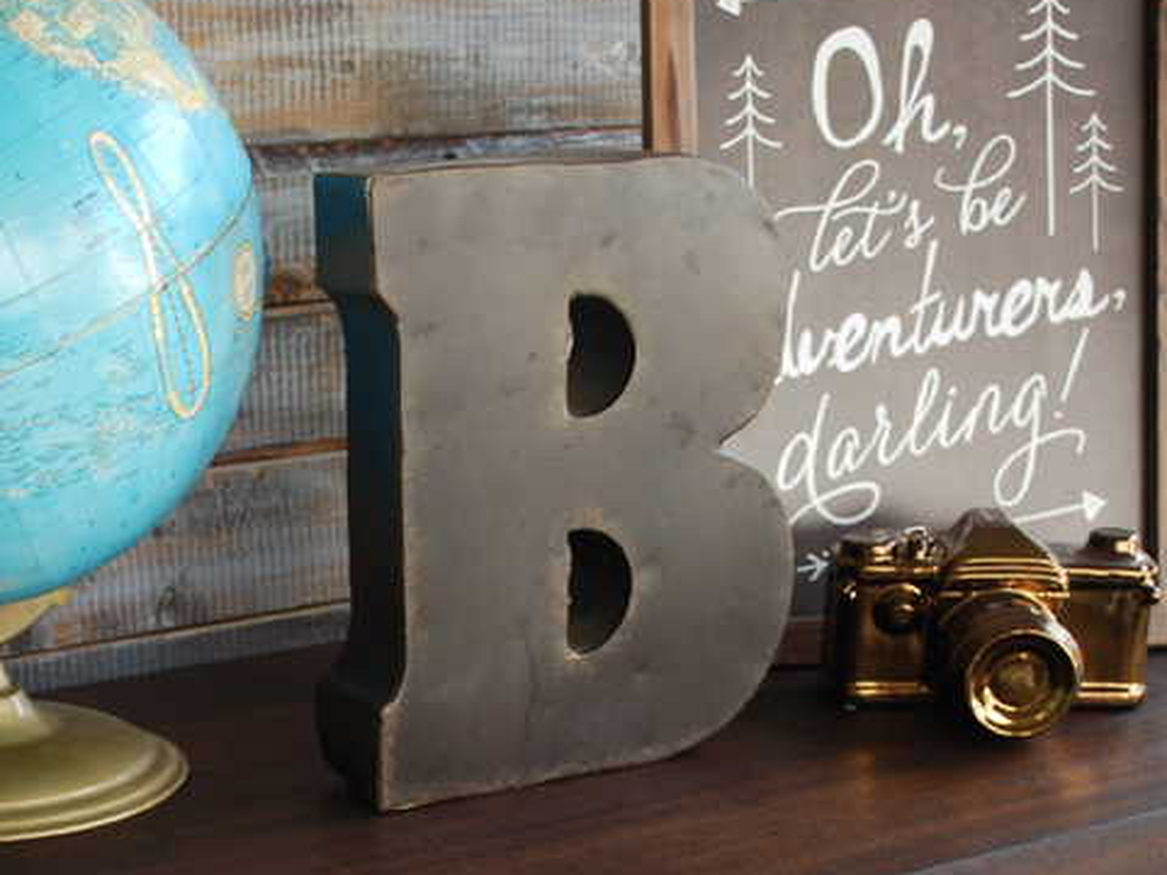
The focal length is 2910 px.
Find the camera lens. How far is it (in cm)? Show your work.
Pixel: (1010, 664)
Edge pixels: (954, 611), (1063, 715)
Size in the image = sqrt((1063 - 954)^2 + (715 - 611)^2) = 151 px
Physical size ≈ 6.8 cm
Distance from the camera = focal length * physical size / size in the image = 2910 * 6.8 / 151 = 131.0 cm
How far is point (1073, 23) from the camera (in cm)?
148.5
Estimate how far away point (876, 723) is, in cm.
134.6
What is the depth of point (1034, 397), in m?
1.50
